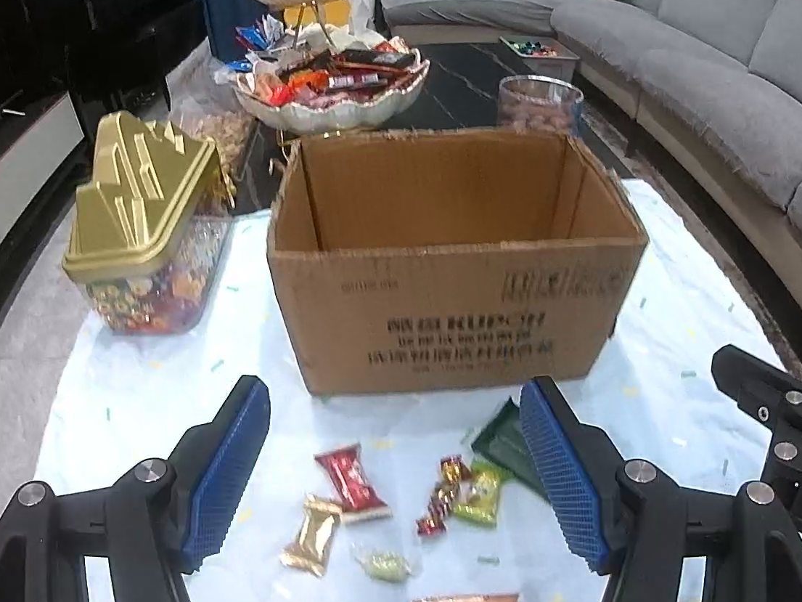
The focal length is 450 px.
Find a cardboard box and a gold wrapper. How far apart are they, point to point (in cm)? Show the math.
Cardboard box: pixel (478, 257), depth ≈ 24.1 cm
Gold wrapper: pixel (309, 552), depth ≈ 24.4 cm
Gap in the image plane ≈ 21.6 cm
Depth gap = 24.4 − 24.1 = 0.3 cm
Total distance = √(gap in the image plane² + depth gap²) = √(21.6² + 0.3²) = 21.6 cm
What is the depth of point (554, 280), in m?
0.255
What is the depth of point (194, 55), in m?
0.559
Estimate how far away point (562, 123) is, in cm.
43.3
